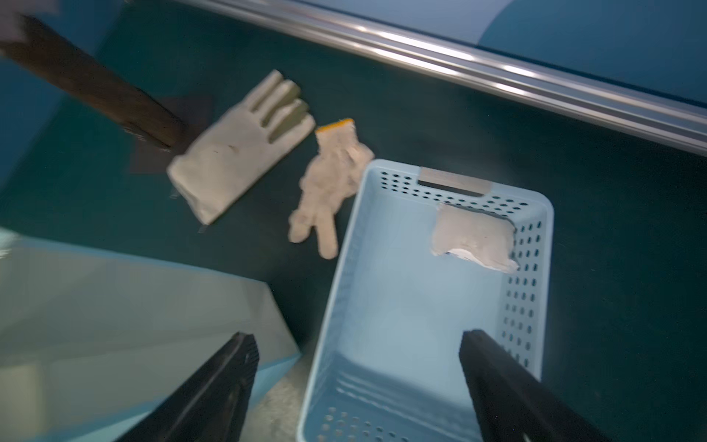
[request] Quick check: is the blue basket at pixel <530, 245> more than 720 millimetres away from the fingertips on the gripper, as the crow flies? Write 1 for yes and 0 for no.
[reply] 0
[request] Which direction, right or left, takes the gripper farther from the whitish ice pack at pixel <472, 241>?
[reply] left
